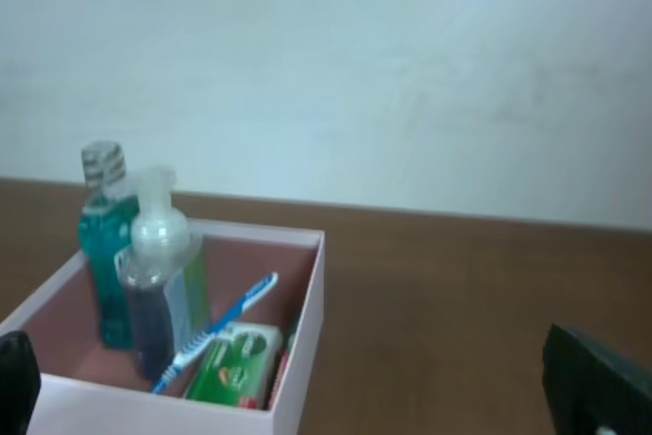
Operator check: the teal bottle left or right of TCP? Left
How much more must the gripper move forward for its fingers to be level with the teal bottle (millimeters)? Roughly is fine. 266 millimetres
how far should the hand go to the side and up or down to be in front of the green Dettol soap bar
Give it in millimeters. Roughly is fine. Left: 35 millimetres, then down: 219 millimetres
